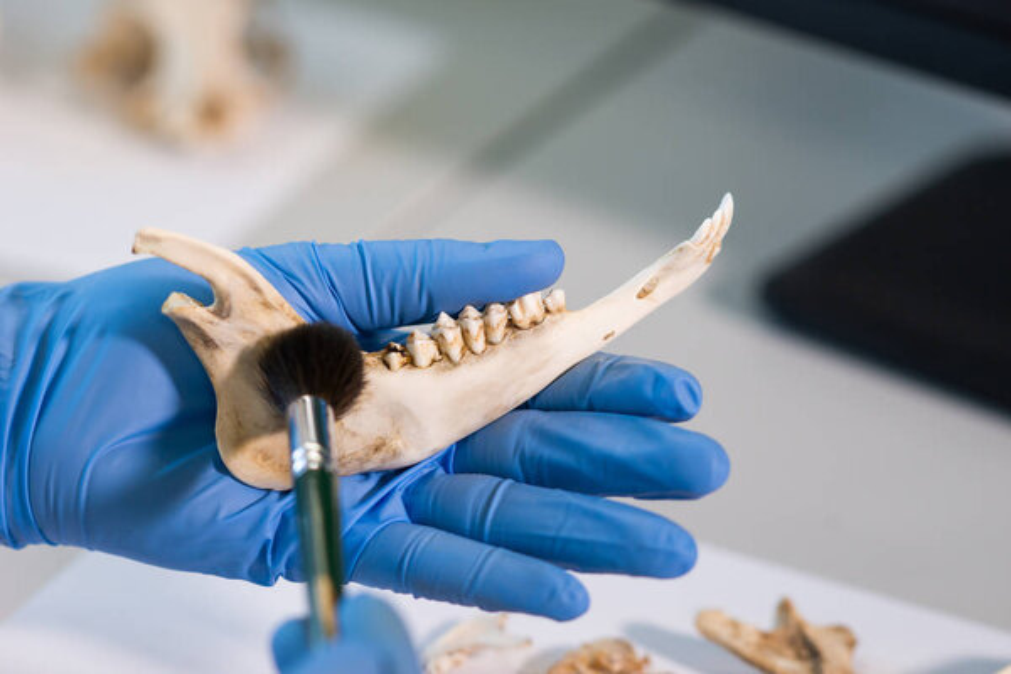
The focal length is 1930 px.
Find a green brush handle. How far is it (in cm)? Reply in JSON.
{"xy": [315, 514], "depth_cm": 46.5}
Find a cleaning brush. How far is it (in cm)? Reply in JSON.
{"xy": [310, 408], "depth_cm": 49.2}
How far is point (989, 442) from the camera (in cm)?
71.6
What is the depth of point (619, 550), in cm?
52.1
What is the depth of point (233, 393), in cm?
52.9
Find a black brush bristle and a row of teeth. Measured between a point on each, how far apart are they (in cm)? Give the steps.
Black brush bristle: at (312, 366), depth ~ 49.9 cm
Row of teeth: at (472, 331), depth ~ 54.8 cm
Difference across the image ~ 4.2 cm
Depth difference = 54.8 - 49.9 = 4.9 cm
Total distance = sqrt(difference across the image**2 + depth difference**2) = sqrt(4.2**2 + 4.9**2) = 6.5 cm
